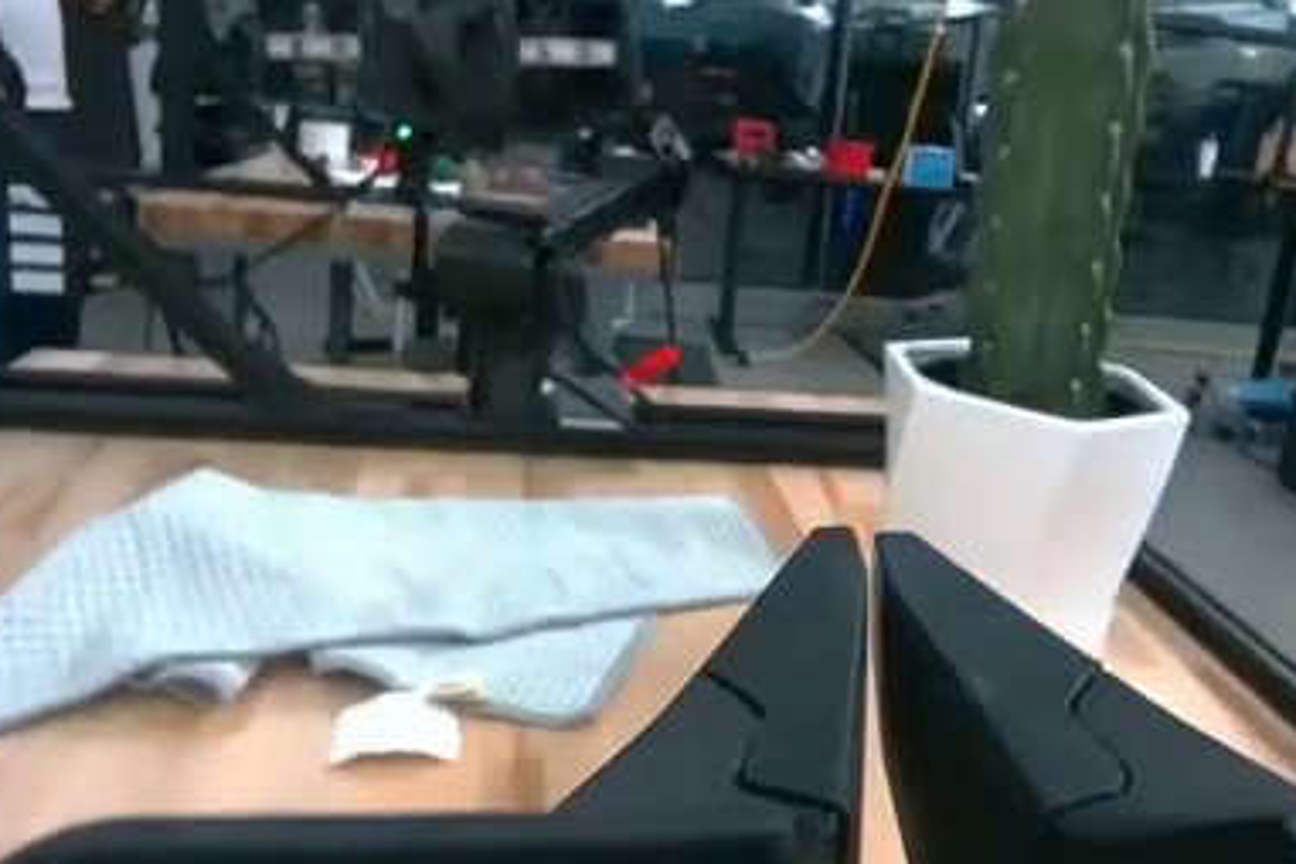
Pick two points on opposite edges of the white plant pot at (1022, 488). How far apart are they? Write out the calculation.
True size ≈ 12.5 cm
Edges: (890, 426), (1146, 526)
Size in pixels = √((1146 - 890)² + (526 - 426)²) = 275 px
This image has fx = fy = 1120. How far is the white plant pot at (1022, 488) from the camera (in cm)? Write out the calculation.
Depth = focal length × true size / size in pixels = 1120 × 12.5 / 275 = 50.9 cm
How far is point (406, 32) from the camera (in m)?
0.505
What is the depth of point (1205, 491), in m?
3.712
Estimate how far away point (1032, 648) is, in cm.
7.8
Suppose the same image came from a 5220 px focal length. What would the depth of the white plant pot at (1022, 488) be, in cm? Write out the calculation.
Depth = focal length × true size / size in pixels = 5220 × 12.5 / 275 = 237.3 cm
